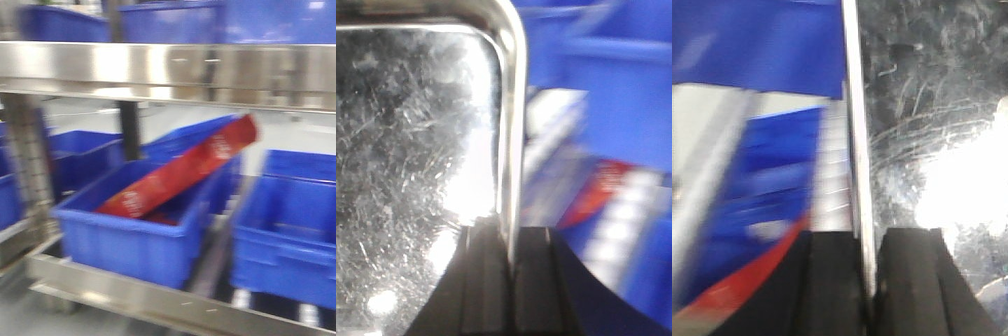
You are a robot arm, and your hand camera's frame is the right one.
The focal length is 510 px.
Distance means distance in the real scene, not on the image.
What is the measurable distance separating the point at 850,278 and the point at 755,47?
70.0 cm

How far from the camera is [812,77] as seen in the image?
2.573 ft

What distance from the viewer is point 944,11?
21.8 centimetres

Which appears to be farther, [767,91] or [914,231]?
[767,91]

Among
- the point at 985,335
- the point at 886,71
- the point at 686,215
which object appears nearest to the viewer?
the point at 985,335

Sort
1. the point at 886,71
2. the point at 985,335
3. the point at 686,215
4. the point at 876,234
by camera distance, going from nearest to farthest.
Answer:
1. the point at 985,335
2. the point at 876,234
3. the point at 886,71
4. the point at 686,215

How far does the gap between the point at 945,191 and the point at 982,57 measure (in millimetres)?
71

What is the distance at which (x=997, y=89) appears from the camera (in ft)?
0.687

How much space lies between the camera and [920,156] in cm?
18.2

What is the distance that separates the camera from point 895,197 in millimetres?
173

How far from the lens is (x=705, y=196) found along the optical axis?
784 mm

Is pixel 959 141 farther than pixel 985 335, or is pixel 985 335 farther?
pixel 959 141

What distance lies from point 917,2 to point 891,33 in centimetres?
2.4

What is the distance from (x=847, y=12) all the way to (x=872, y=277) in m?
0.103

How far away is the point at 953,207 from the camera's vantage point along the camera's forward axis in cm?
17.6

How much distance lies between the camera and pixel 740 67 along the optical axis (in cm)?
77.4

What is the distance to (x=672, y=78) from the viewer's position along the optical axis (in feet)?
2.632

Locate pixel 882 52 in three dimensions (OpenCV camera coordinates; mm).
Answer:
(17, -46, 201)

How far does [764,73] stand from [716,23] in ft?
0.332

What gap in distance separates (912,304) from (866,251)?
0.027m

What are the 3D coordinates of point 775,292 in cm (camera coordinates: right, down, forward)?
(-1.1, 2.2, 9.3)

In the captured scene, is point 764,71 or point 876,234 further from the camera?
point 764,71

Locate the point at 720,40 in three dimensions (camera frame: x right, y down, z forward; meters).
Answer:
(-0.179, -0.191, 0.753)
